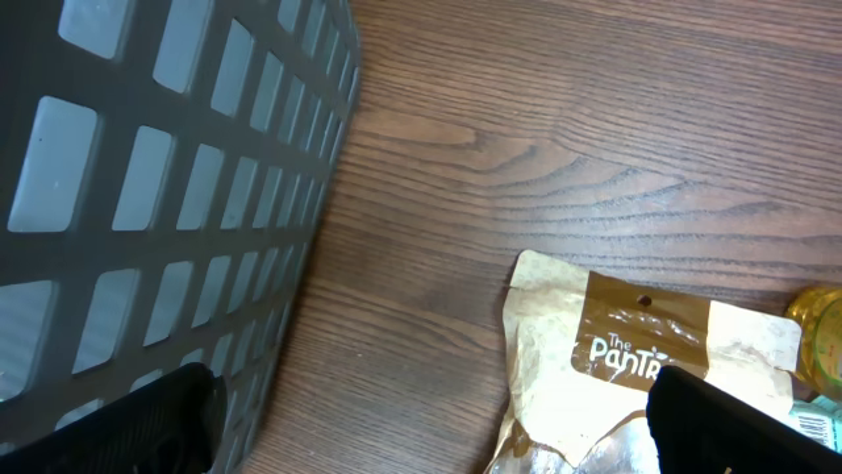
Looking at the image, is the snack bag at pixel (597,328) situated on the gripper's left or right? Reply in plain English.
To reach the snack bag, the hand has to go right.

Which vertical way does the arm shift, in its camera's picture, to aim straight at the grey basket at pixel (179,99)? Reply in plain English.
Aiming the end effector at the grey basket requires, in the camera image, a move up.

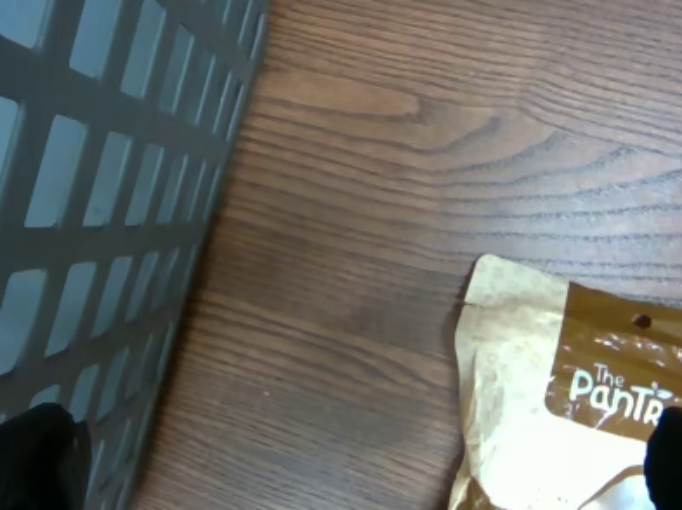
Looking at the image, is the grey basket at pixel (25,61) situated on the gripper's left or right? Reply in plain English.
To reach the grey basket, the hand has to go left.

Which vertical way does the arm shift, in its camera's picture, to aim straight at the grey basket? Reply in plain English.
Aiming the end effector at the grey basket requires, in the camera image, a move up.

